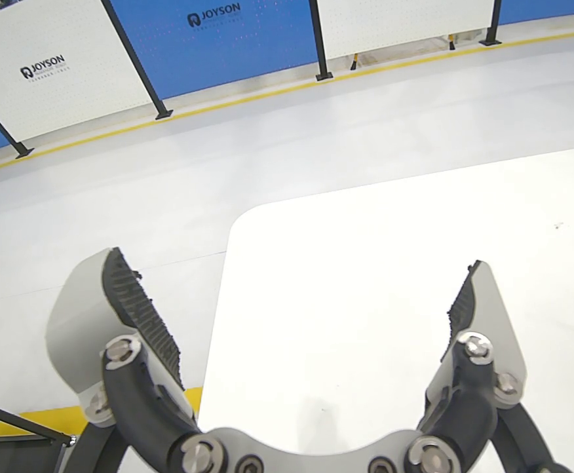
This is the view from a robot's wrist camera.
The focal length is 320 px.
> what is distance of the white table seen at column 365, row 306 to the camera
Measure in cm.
29.8cm
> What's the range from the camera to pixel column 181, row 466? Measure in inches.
2.4in
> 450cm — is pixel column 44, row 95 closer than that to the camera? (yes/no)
yes
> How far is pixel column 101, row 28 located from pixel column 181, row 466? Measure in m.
3.108m
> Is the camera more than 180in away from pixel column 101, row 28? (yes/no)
no
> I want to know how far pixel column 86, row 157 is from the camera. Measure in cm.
257.8cm
